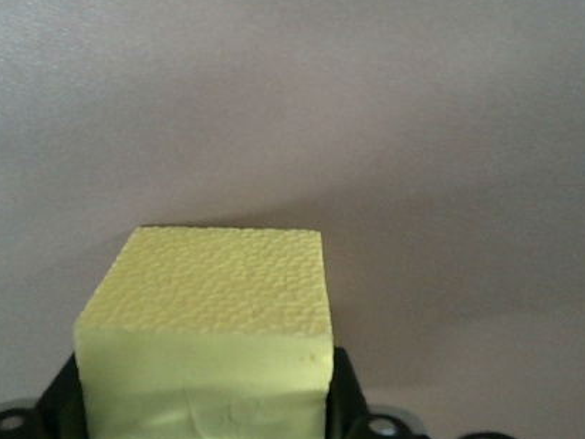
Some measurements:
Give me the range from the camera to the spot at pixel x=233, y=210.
about 6.9 inches

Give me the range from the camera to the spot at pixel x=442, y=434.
about 8.2 inches

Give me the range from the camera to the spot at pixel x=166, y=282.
about 5.7 inches

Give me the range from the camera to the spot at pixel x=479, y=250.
about 7.1 inches

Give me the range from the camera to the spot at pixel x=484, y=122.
about 6.4 inches

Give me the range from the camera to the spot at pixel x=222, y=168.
about 6.7 inches

